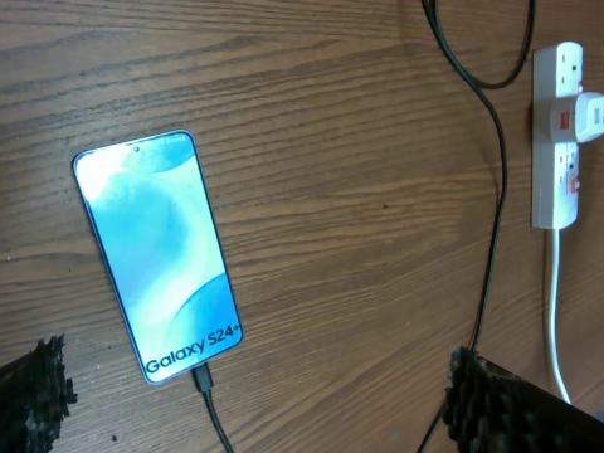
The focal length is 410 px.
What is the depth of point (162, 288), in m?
0.269
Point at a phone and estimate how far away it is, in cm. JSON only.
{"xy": [139, 176], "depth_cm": 25.2}
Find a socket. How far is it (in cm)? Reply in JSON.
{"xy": [558, 61], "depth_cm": 43.4}
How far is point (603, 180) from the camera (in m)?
0.568
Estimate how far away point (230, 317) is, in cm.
29.5
